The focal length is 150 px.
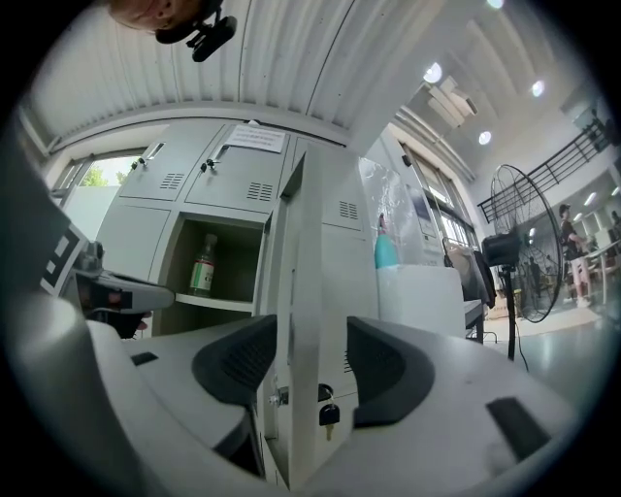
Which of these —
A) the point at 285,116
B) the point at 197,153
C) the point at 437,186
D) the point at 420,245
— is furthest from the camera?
the point at 437,186

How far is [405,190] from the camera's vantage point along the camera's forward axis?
81.2cm

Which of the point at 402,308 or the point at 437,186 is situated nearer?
the point at 402,308

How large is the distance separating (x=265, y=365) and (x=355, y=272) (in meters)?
0.366

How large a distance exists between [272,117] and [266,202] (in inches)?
52.05

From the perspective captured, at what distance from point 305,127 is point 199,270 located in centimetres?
152.0

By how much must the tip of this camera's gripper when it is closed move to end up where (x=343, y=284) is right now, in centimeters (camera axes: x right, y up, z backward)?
(9.2, -5.3, -27.4)

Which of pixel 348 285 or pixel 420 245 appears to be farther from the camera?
pixel 420 245

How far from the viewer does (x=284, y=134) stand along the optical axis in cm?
52.6

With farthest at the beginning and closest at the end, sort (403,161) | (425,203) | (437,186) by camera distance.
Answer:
(437,186)
(403,161)
(425,203)

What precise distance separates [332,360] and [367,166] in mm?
872

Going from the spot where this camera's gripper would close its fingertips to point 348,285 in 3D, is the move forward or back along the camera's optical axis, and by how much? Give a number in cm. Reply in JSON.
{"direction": "forward", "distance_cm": 27.8}

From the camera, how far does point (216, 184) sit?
0.368 meters

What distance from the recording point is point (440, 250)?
1308 mm

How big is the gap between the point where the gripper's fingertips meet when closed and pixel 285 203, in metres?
0.160

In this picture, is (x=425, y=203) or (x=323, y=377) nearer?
(x=323, y=377)

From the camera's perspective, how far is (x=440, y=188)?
288.1 centimetres

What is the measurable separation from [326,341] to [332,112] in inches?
72.54

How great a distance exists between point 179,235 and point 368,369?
1.528 feet

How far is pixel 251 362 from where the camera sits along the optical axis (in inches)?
2.49

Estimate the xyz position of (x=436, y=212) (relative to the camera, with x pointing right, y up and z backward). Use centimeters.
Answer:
(218.4, 58.3, -207.1)

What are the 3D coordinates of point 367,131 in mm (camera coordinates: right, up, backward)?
(541, 1102, -1153)

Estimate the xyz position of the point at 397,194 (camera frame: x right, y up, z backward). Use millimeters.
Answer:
(499, 295, -754)

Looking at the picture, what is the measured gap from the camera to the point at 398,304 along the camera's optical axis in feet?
1.159

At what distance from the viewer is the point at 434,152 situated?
2.869 m

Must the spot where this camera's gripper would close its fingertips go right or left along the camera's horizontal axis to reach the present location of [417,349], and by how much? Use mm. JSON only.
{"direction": "right", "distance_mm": 50}

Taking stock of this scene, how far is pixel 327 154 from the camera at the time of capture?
1.824ft
